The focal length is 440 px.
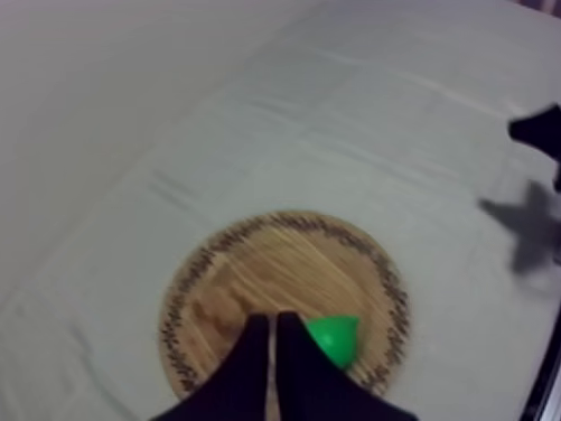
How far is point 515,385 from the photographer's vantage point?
440 mm

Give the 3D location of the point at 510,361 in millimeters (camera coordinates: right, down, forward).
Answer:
(287, 185, 460)

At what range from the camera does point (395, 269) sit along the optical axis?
56.5 cm

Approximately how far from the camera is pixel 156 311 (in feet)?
1.96

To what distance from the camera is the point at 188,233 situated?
0.67 m

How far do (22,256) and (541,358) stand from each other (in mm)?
757

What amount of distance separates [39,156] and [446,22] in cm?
85.6

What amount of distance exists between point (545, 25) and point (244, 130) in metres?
0.75

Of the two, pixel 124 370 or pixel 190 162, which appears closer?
pixel 124 370

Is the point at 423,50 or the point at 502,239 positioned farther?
the point at 423,50

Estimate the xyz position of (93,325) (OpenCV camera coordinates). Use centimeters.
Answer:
(-28.4, 17.5, 60.0)

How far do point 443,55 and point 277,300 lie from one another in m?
0.59

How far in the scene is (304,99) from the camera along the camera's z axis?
78.7 cm

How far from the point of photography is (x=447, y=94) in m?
0.73

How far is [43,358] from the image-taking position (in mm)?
578

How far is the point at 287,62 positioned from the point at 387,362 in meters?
0.62

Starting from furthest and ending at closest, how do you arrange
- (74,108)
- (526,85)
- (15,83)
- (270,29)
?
(270,29), (526,85), (74,108), (15,83)

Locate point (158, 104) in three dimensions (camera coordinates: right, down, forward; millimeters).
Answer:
(-209, -183, 712)

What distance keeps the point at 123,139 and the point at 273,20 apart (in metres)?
0.43

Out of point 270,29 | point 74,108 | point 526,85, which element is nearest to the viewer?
point 74,108

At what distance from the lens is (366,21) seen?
0.90 m

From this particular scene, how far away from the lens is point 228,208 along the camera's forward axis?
676 millimetres

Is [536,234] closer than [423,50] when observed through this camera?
Yes
